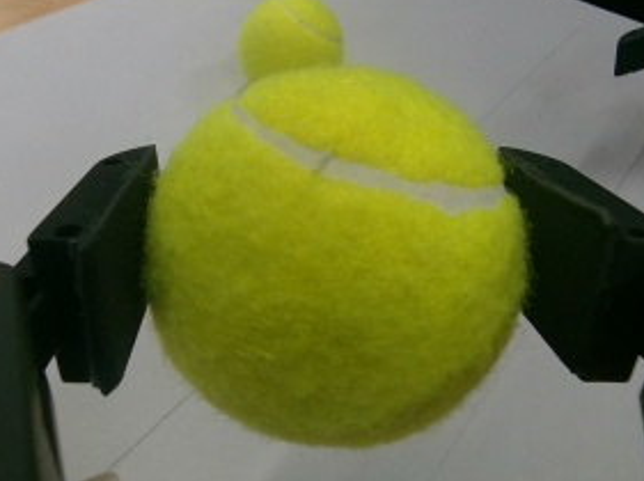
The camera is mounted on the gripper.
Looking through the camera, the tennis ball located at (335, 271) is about 6 cm away.
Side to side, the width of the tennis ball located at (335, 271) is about 5 cm.
